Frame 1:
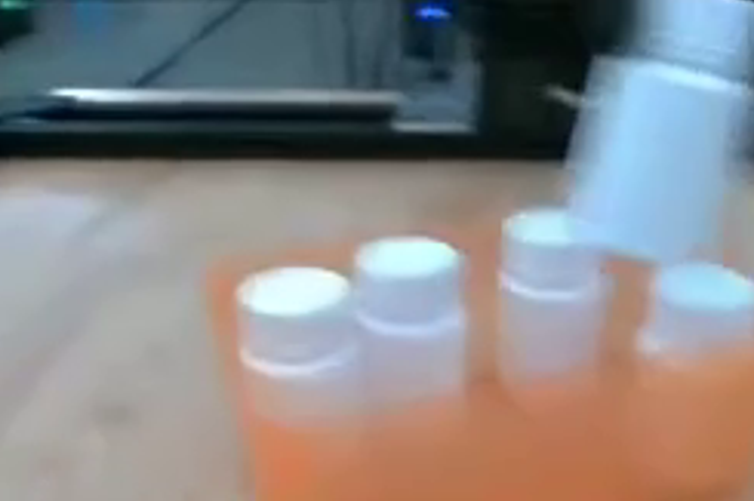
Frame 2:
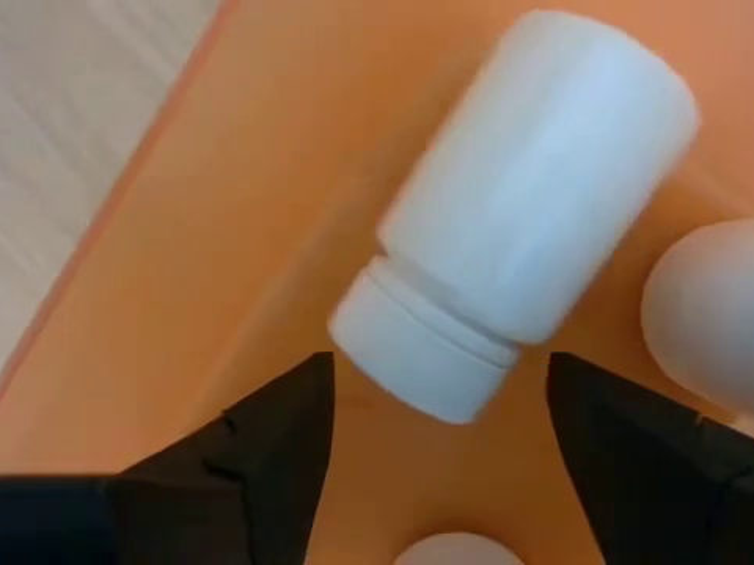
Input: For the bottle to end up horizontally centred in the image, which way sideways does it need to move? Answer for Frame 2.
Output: left
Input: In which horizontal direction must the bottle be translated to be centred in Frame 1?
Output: left
